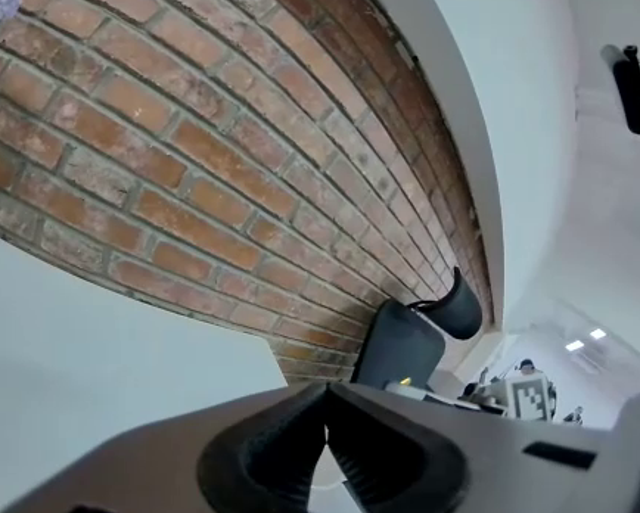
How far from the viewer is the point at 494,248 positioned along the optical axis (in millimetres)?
816

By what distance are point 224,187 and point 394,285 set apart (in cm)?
56.9

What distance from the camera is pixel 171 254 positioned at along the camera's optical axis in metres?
0.34

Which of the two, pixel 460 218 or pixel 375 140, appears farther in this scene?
pixel 460 218

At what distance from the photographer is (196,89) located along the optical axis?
0.26m

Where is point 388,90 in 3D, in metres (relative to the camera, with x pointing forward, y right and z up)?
(0.403, 0.141, 0.354)

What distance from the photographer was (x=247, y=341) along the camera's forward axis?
0.45 m

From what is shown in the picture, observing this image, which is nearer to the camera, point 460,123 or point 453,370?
point 460,123

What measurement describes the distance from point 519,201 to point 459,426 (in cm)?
97.9

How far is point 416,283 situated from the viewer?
767mm

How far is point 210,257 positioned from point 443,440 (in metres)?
0.40

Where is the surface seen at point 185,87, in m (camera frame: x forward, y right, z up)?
(0.254, -0.194, 0.246)

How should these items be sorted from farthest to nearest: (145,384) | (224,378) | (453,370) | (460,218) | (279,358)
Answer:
(453,370) > (460,218) > (279,358) > (224,378) > (145,384)

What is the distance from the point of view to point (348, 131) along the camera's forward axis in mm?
406

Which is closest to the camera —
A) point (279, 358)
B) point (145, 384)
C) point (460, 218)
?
point (145, 384)

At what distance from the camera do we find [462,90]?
0.36 meters

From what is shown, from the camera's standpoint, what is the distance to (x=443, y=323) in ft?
2.07

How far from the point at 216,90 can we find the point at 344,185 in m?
0.29

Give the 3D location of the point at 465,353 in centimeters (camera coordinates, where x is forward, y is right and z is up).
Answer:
(195.0, 152.7, -100.0)

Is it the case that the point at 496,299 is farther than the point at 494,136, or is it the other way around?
the point at 496,299

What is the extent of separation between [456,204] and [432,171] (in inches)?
8.18

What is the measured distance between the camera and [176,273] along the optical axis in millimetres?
355

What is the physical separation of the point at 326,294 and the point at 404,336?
30.7 centimetres
